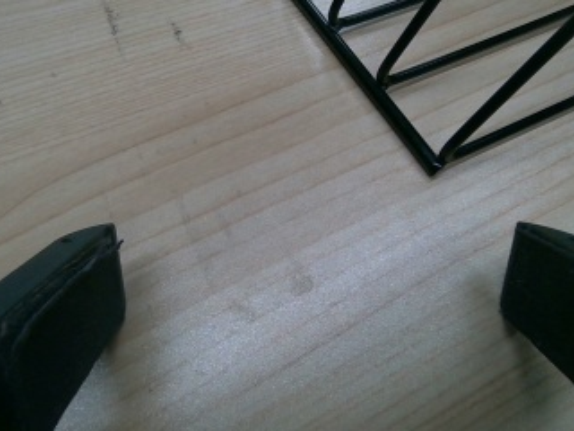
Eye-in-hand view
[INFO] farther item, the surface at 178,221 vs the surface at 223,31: surface at 223,31
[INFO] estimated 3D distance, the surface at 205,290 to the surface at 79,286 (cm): 3.8
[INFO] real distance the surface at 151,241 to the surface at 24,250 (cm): 3.6
